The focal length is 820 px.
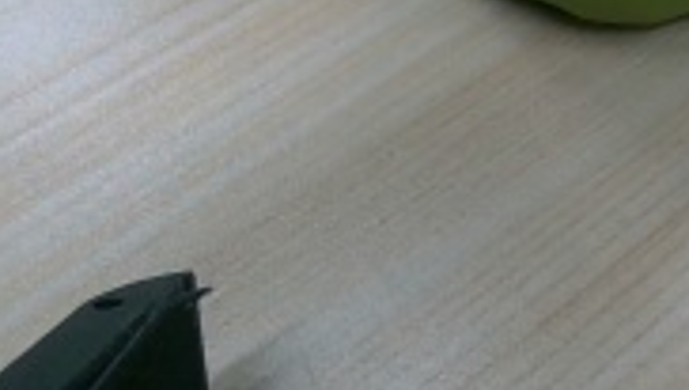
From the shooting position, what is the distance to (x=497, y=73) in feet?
0.425

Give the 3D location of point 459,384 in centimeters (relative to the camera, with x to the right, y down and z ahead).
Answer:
(1.5, 2.4, 10.3)

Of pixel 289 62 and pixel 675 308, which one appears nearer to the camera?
pixel 675 308

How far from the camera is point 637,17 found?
125 mm

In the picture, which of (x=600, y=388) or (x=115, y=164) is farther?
(x=115, y=164)

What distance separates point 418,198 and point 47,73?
6.4 cm

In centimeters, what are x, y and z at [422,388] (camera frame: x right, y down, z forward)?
(1.0, 2.5, 10.4)

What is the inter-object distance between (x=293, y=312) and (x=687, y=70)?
0.236 feet

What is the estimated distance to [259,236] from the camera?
0.119 m

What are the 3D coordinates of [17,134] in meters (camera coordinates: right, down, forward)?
(-0.048, -0.009, 0.134)

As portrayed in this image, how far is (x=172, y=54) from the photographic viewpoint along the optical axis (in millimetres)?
140

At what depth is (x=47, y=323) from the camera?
0.380 ft

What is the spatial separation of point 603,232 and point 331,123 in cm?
4.4

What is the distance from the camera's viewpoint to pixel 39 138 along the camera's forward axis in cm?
13.3

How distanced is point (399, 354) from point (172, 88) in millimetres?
58

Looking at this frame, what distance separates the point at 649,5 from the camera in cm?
12.3

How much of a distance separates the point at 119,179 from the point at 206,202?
0.045 ft

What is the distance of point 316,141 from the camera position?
0.416 feet

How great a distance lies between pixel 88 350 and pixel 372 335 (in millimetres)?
44

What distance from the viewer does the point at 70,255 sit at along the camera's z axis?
0.398 feet

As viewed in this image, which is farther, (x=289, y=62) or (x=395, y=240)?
(x=289, y=62)
